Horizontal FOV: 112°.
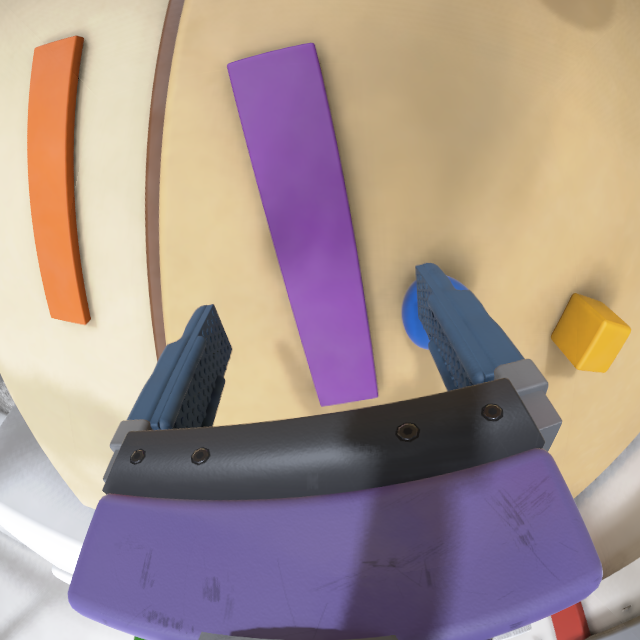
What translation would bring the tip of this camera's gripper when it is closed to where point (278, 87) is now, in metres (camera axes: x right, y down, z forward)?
(-0.021, -0.121, -0.008)

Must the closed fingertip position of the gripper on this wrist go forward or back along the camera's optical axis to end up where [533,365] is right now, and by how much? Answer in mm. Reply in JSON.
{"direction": "back", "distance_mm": 79}

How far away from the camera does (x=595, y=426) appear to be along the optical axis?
1.120 feet

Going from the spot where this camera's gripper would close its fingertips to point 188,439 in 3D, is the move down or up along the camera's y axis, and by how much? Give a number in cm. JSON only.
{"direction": "down", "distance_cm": 3.2}

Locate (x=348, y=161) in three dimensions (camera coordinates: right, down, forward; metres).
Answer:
(0.017, -0.095, 0.180)

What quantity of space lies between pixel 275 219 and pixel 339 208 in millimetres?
38

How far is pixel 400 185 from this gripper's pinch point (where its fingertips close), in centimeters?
10.0

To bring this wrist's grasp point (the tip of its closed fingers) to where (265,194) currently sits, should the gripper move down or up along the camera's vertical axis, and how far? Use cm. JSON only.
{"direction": "up", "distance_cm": 6.8}

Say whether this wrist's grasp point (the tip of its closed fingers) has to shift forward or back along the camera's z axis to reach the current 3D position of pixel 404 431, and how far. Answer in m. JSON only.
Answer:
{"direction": "back", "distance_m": 0.095}

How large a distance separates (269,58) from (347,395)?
24.5 centimetres

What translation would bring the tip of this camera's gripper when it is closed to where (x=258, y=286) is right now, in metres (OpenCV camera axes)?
(-0.042, -0.018, 0.070)

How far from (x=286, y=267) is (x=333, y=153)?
0.249 feet

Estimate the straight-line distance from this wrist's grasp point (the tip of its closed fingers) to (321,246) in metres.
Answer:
0.059

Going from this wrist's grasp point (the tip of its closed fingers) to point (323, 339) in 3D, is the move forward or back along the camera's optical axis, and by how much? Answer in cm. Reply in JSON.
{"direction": "forward", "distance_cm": 8.0}

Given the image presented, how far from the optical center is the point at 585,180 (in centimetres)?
17.5

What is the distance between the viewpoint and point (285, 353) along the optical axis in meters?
0.255

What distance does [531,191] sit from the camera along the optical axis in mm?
184

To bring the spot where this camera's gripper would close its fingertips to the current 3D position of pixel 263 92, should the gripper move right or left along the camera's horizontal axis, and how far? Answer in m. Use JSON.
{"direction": "left", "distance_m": 0.030}

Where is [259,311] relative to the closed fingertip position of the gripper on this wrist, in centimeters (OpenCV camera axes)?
(-4.3, -0.1, 8.1)

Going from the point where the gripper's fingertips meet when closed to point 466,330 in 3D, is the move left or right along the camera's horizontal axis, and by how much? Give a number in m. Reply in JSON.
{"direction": "right", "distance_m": 0.047}
